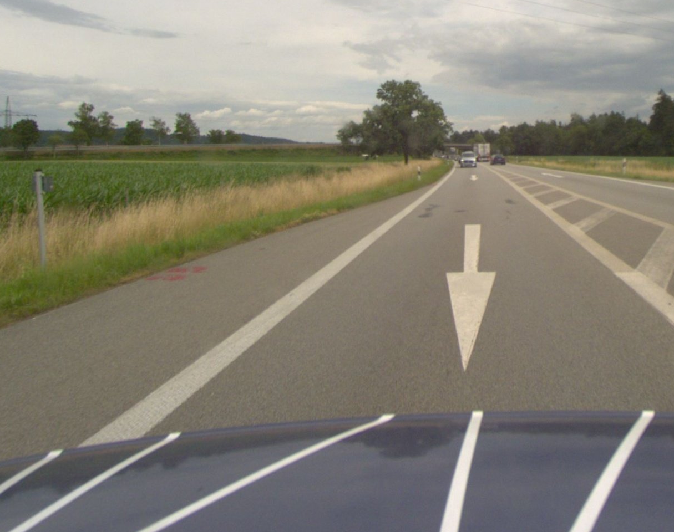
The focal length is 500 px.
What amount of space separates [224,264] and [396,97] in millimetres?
59195

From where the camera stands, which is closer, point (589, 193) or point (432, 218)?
point (432, 218)

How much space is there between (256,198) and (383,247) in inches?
460

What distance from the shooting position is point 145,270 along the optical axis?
28.2ft

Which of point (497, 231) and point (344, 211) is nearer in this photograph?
point (497, 231)

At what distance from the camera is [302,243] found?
10479 mm

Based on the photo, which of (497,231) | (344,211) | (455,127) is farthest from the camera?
(455,127)

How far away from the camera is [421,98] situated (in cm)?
6158

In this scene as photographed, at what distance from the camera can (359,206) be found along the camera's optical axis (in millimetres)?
16387

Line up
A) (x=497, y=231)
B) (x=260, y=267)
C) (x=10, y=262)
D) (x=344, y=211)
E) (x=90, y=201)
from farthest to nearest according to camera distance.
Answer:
(x=90, y=201), (x=344, y=211), (x=10, y=262), (x=497, y=231), (x=260, y=267)

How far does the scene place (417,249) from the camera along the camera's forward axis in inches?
359

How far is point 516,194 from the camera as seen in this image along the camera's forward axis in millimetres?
17769

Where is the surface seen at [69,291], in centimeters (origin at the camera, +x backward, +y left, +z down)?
(-747, 308, 21)

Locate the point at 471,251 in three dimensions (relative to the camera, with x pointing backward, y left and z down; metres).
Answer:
(-8.44, -2.27, -0.19)

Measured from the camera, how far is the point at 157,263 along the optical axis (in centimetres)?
916

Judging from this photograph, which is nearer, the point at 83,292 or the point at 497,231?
the point at 83,292

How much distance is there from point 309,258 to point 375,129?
56096 mm

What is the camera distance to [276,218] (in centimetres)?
1516

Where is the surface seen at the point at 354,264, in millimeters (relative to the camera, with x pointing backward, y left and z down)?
(-8216, -328, -28)

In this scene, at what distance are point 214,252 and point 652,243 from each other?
7.54 meters

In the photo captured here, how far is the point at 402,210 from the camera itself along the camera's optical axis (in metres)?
15.6

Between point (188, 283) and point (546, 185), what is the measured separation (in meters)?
17.5

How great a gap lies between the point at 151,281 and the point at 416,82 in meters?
61.6
